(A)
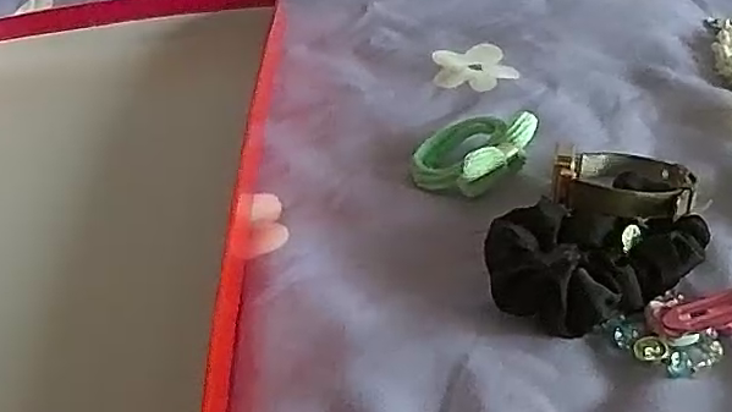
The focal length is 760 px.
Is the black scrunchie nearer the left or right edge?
right
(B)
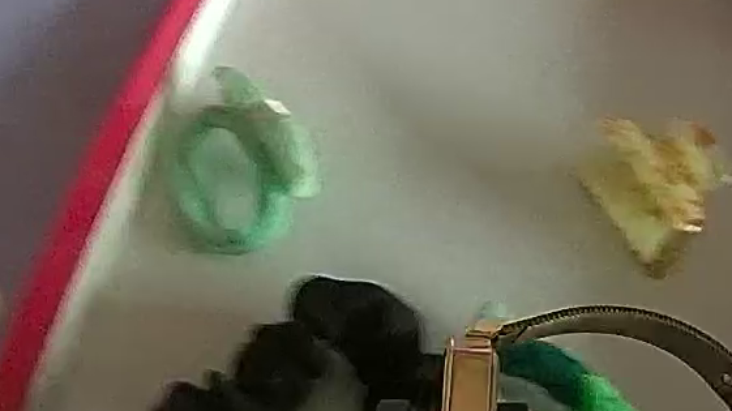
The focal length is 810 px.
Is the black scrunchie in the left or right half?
left
